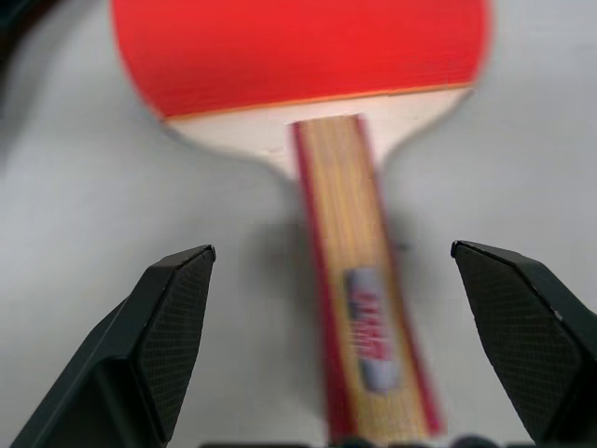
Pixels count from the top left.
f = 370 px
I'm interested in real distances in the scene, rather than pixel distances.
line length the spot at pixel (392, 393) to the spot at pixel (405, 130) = 4 in.
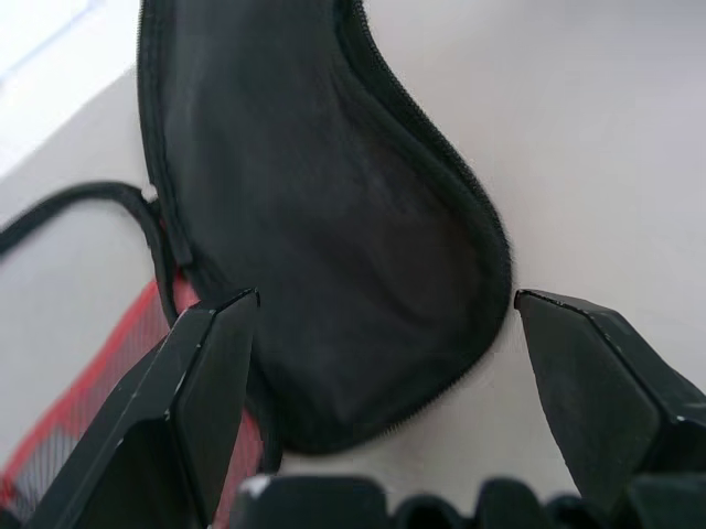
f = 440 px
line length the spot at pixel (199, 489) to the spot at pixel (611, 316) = 3 in.
